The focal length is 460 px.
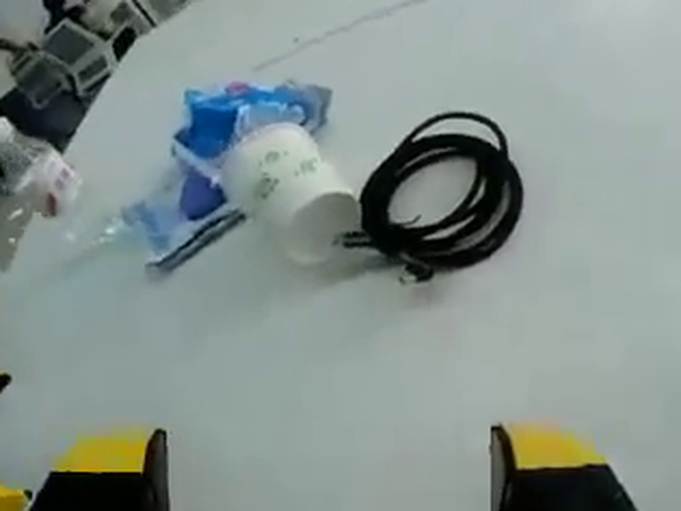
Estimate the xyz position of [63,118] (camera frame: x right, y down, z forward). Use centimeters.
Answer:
(-219.4, -108.0, 303.7)

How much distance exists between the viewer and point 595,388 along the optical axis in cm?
17.8

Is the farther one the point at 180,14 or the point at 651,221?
the point at 180,14

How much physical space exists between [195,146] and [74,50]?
2774 millimetres

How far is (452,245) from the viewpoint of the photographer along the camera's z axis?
0.251m

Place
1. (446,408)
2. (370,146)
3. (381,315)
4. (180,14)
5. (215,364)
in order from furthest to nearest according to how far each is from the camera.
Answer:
(180,14) → (370,146) → (215,364) → (381,315) → (446,408)

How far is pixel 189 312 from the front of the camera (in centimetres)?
32.3

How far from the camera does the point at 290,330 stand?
27.4 cm

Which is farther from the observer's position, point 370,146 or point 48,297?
point 48,297

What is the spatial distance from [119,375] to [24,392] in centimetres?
15.8

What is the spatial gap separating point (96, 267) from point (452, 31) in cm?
42.9

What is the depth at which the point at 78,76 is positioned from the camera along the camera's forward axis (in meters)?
2.513

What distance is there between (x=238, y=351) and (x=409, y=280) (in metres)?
0.116

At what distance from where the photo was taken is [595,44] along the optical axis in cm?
30.1

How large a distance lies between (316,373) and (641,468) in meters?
0.175

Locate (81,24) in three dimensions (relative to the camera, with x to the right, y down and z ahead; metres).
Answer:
(-1.579, -1.401, 2.208)

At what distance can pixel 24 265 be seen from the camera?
0.532m

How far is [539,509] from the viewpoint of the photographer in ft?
0.235

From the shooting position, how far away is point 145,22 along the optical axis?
2.912m

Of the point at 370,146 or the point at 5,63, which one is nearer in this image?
the point at 370,146

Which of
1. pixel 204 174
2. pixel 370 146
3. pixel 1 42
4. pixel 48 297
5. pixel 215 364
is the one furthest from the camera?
pixel 1 42

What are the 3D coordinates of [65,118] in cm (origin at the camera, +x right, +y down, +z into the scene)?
(-217.3, -107.8, 303.9)

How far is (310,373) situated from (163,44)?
2.899 feet
